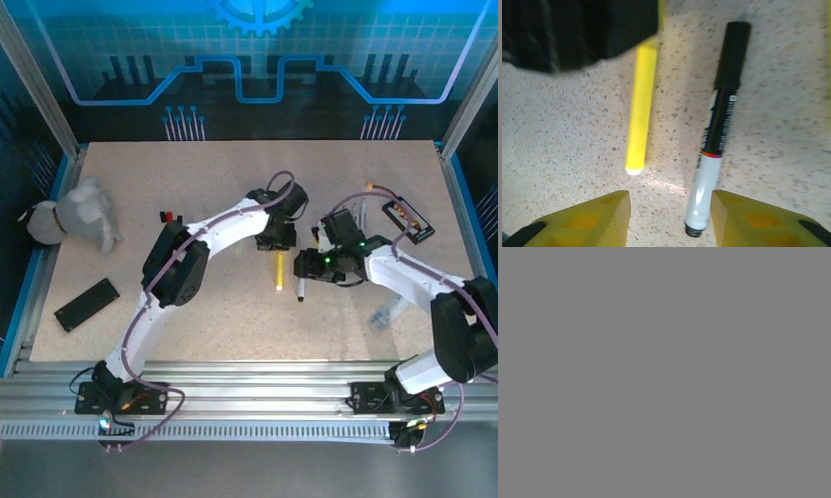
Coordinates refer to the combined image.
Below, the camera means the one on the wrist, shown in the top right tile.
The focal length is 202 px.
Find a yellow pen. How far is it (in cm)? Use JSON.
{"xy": [642, 108], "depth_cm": 15.0}
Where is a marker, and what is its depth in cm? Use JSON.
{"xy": [710, 165], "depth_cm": 13.0}
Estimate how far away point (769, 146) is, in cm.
12.6
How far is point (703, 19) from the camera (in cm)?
13.4
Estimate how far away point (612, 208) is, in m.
0.07
